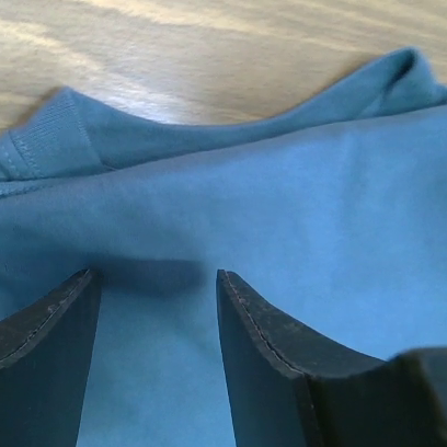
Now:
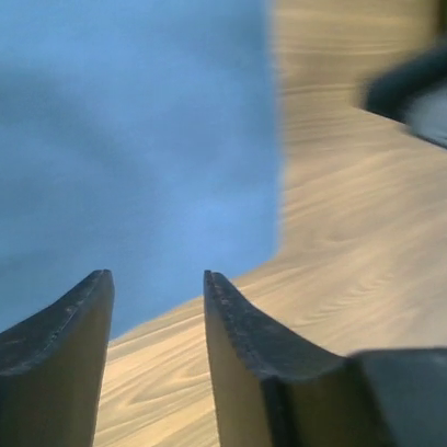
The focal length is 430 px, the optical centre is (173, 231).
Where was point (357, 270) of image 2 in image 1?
out of view
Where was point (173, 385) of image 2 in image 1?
out of view
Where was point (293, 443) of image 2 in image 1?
on the gripper
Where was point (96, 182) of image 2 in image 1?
hidden
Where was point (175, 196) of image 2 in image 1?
hidden
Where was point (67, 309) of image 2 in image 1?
on the gripper
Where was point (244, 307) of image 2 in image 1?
on the gripper
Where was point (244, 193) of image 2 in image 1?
hidden
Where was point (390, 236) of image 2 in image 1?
out of view
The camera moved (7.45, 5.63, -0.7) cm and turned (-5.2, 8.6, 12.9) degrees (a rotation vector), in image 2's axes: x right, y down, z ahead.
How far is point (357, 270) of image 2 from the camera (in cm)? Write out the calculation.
In image 1: out of view, so can't triangulate
Depth by eye ~ 42.5 cm
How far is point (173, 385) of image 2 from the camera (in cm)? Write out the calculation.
In image 1: out of view, so can't triangulate
Depth by eye ~ 30.5 cm
